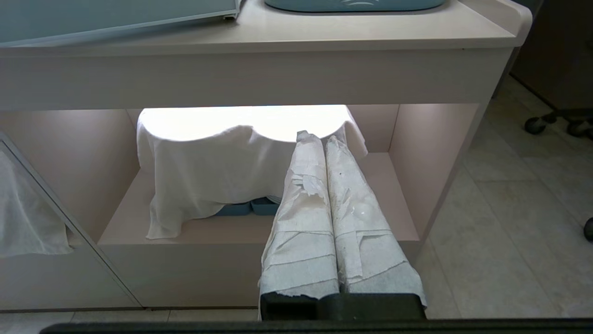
Question: Say which is more distant from the camera: the surface at (x=127, y=317) or the white cloth near (x=217, y=171).
[A] the white cloth near (x=217, y=171)
[B] the surface at (x=127, y=317)
Answer: [B] the surface at (x=127, y=317)

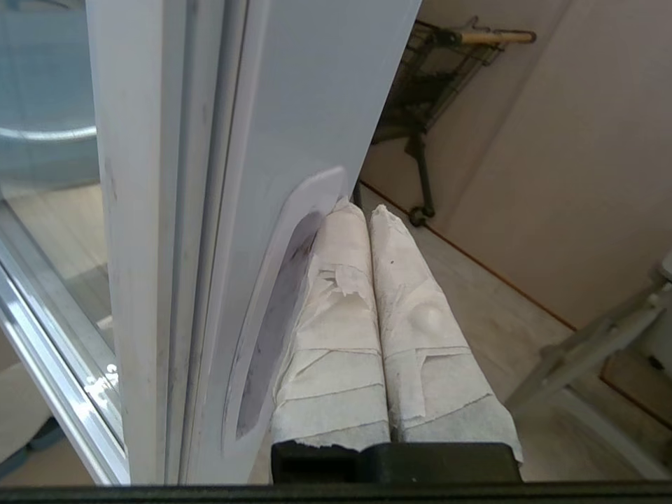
Question: Say which is more distant from the camera: the surface at (x=488, y=36) or the surface at (x=669, y=273).
[A] the surface at (x=669, y=273)
[B] the surface at (x=488, y=36)
Answer: [B] the surface at (x=488, y=36)

